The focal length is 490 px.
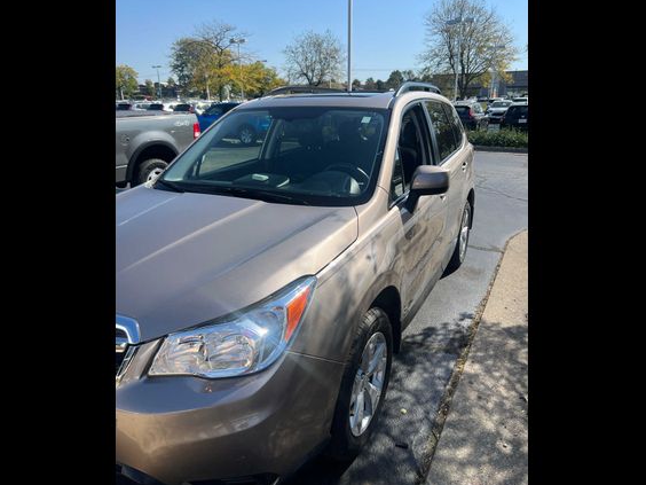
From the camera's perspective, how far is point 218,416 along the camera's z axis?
1696 mm

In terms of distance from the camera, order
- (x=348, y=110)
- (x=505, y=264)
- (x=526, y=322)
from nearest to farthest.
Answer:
(x=348, y=110)
(x=526, y=322)
(x=505, y=264)

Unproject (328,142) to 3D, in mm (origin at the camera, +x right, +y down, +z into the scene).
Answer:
(34, -663, 3233)

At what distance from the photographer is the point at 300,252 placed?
2.13 metres

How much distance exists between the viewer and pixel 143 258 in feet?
7.20

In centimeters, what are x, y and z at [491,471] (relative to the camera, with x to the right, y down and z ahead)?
(84, 114, 241)

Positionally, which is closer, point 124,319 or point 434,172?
point 124,319

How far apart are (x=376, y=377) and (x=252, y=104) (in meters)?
2.37

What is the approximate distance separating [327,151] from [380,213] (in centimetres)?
72

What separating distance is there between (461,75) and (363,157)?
37000 mm

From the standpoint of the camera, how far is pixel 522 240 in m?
6.46

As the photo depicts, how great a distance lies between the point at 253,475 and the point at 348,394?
547mm

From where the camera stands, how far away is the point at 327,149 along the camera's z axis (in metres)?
3.19

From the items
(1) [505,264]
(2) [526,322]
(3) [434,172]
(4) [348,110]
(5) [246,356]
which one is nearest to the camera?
(5) [246,356]

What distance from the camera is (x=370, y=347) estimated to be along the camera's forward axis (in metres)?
2.46

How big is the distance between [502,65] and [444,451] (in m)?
40.1

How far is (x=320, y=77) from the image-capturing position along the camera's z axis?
4014 cm

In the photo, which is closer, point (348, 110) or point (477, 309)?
point (348, 110)

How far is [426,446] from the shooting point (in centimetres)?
258

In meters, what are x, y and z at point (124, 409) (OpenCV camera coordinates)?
(-0.70, 0.59, 1.70)

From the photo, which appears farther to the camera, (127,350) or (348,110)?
(348,110)

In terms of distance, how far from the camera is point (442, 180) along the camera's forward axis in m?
2.83

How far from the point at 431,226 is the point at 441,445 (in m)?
1.46
